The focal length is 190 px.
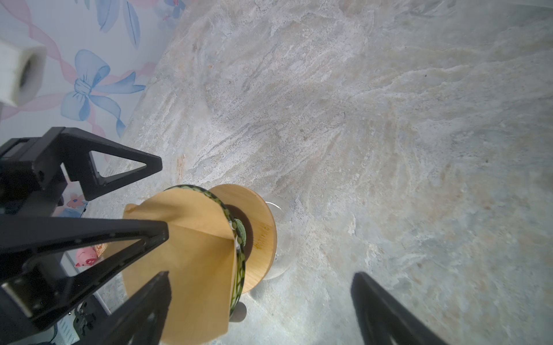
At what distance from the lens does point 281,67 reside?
341mm

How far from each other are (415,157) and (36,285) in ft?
1.18

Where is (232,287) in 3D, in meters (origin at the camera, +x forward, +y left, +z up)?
(0.122, 0.018, -0.067)

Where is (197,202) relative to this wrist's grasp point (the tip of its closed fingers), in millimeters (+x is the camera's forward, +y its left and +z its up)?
(42, 44, 31)

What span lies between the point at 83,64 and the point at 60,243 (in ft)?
1.57

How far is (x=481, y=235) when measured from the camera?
8.51 inches

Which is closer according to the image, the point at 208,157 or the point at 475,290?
the point at 475,290

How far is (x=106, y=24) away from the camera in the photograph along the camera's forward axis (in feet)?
1.36

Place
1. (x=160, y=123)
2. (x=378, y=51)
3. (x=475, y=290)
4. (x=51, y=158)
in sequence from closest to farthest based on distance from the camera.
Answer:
(x=51, y=158) < (x=475, y=290) < (x=378, y=51) < (x=160, y=123)

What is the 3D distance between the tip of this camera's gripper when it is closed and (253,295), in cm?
23.6

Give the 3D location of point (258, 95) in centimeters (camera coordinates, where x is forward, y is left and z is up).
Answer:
(34.8, 0.5, 12.9)

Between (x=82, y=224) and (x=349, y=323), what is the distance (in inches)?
11.62

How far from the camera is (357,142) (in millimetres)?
277

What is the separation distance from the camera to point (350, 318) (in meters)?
0.25

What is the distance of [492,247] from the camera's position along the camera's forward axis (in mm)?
212

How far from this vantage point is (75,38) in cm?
38.3

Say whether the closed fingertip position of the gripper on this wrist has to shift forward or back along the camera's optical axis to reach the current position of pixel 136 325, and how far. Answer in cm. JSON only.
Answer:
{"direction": "back", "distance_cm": 2.8}

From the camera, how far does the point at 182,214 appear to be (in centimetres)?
15.0

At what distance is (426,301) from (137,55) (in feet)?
2.29

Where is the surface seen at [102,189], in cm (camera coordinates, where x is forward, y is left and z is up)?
(19.7, 16.1, -1.6)

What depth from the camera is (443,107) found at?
0.25 metres

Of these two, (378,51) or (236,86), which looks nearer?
(378,51)

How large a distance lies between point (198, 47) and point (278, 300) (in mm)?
478

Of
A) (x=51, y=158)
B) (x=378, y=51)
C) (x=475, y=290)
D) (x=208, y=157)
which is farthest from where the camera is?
(x=208, y=157)

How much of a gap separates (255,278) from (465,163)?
0.27 metres

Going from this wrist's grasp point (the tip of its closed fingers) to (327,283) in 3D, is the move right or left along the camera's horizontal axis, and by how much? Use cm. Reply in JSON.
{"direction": "right", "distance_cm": 9.0}

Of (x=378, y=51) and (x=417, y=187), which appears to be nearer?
(x=417, y=187)
